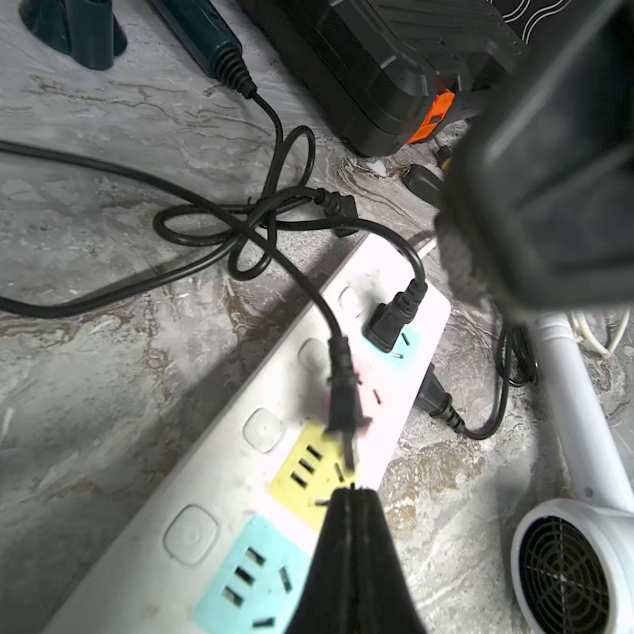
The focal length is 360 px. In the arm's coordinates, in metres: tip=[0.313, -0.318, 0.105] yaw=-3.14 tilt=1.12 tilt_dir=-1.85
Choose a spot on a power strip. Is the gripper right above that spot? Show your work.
Power strip: at (199, 576)
Spot straight below the gripper: (280, 526)
Offset right in the picture ≈ -0.027 m
Offset up in the picture ≈ -0.014 m
Picture right, in the arm's axes = (cos(yaw), sin(yaw)) = (cos(-3.14), sin(-3.14)) = (-1.000, -0.002)
Picture up, in the arm's axes = (-sin(yaw), cos(yaw)) = (0.002, -1.000)
Move = offset right · picture right + offset up · picture up = -0.027 · (-1.000, -0.002) + (-0.014) · (0.002, -1.000) = (0.027, 0.014) m
New position = tip + move = (0.313, -0.318) + (0.027, 0.014) = (0.340, -0.304) m
Distance to move = √(0.027² + 0.014²) = 0.030 m
Lined up (within 0.02 m)? 0.030 ≥ 0.02, so no
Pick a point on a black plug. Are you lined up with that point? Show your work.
Black plug: at (346, 419)
Spot straight below the gripper: (280, 526)
Offset right in the picture ≈ 0.022 m
Offset up in the picture ≈ 0.040 m
Picture right, in the arm's axes = (cos(yaw), sin(yaw)) = (cos(-3.14), sin(-3.14)) = (-1.000, -0.002)
Picture up, in the arm's axes = (-sin(yaw), cos(yaw)) = (0.002, -1.000)
Move = offset right · picture right + offset up · picture up = 0.022 · (-1.000, -0.002) + 0.040 · (0.002, -1.000) = (-0.022, -0.040) m
New position = tip + move = (0.313, -0.318) + (-0.022, -0.040) = (0.291, -0.358) m
Distance to move = √((-0.022)² + (-0.040)²) = 0.046 m
Lined up (within 0.02 m)? 0.046 ≥ 0.02, so no
